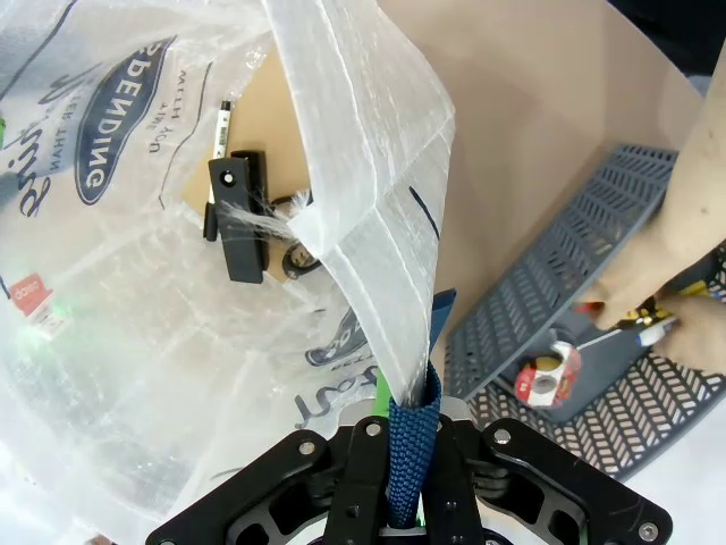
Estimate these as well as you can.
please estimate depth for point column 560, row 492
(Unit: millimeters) around 77 millimeters
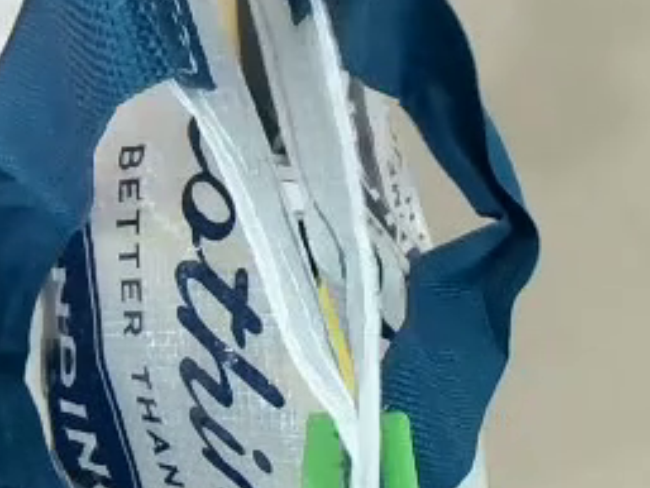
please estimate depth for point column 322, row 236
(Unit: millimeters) around 131 millimeters
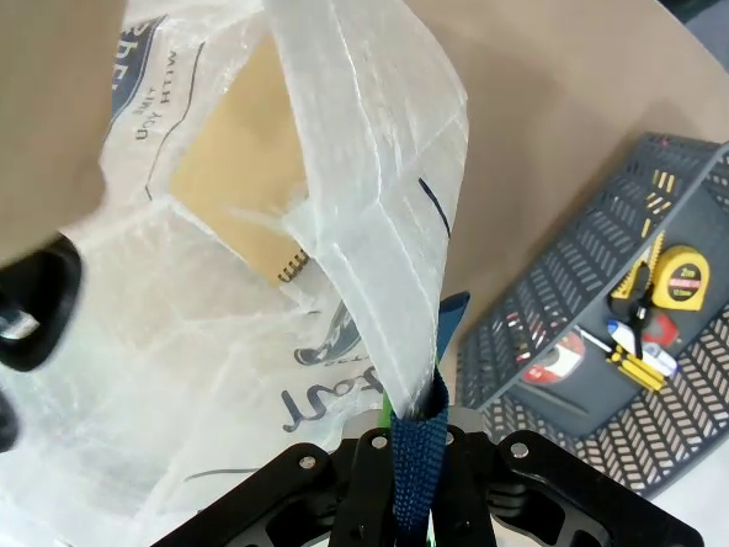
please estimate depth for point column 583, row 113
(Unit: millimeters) around 327 millimeters
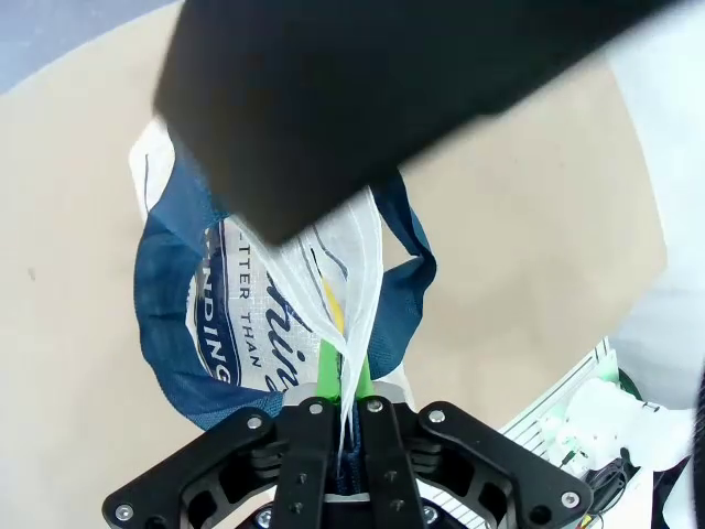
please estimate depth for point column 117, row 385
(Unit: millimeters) around 320 millimeters
